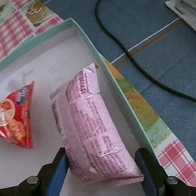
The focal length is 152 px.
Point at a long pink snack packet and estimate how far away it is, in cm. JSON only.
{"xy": [93, 131], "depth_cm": 10.2}
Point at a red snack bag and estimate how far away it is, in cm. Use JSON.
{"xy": [7, 119], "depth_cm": 12.6}
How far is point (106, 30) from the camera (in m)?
0.18
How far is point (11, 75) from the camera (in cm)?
18.8
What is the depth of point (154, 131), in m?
0.14
